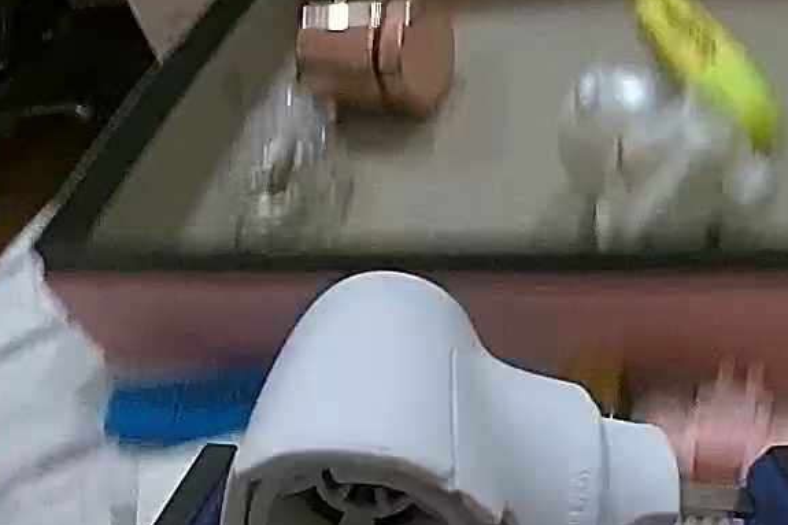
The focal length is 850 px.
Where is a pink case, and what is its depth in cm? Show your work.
Location: (376, 52)
Edges: (298, 60), (454, 60)
Span in the image = 454 - 298 = 156 px
Physical span ~ 6.3 cm
Depth = focal length * physical span / span in the image = 850 * 6.3 / 156 = 34.3 cm
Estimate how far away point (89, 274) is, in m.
0.249
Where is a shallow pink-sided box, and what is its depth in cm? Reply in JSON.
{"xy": [514, 313], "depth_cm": 21.3}
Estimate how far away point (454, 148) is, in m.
0.320
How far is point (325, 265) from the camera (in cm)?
21.8
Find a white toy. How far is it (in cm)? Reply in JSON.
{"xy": [665, 141], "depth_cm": 22.1}
